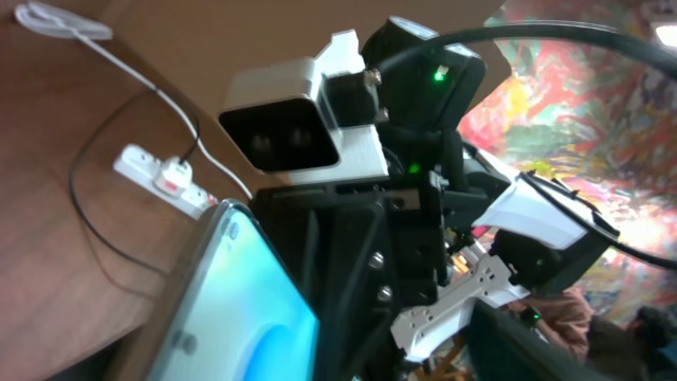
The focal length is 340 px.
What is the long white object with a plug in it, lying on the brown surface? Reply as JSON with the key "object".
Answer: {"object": "power strip"}
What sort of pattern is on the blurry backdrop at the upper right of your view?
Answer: Colourful, abstract paint-like splotches
How much space is there between your fingertips and the glowing phone near 238,307? (Unit: inches)
Answer: The fingertips are 1.0 inches from the glowing phone near 238,307.
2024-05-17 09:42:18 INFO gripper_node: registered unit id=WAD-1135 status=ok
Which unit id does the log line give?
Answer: WAD-1135
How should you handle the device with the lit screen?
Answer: Grip it gently by its edges, without pressing on the screen
